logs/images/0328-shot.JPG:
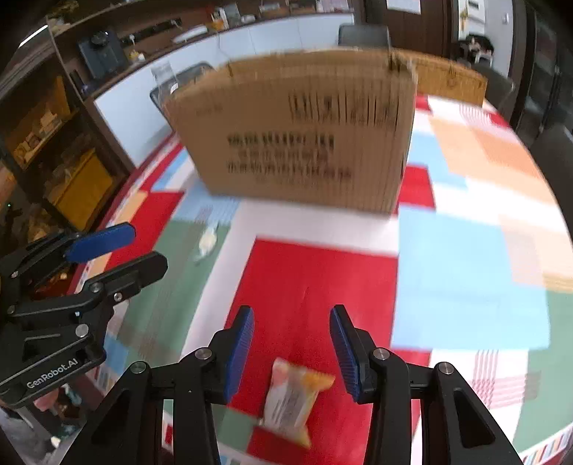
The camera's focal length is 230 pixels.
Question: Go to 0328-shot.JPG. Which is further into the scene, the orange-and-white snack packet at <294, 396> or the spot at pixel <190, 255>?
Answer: the spot at pixel <190, 255>

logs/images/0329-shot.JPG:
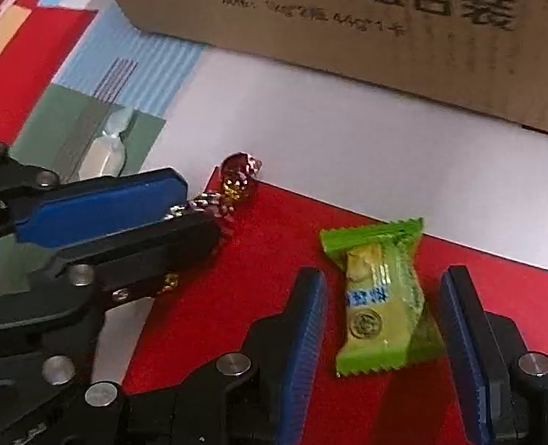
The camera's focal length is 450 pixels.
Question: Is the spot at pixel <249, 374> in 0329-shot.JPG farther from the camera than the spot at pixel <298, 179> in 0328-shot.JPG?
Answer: no

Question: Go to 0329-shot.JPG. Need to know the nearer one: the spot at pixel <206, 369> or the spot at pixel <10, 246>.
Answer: the spot at pixel <206, 369>

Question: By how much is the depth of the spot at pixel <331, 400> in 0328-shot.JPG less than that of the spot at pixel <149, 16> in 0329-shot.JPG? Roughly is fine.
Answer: 52 millimeters

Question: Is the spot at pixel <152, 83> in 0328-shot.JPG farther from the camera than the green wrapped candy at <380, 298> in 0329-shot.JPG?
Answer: yes

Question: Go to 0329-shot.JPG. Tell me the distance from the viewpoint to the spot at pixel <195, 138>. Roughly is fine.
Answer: 182 millimeters

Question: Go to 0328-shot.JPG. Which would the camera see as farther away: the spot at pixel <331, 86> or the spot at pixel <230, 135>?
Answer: the spot at pixel <230, 135>

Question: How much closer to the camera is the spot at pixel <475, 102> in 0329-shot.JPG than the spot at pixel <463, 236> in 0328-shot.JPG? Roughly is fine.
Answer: 66 millimeters

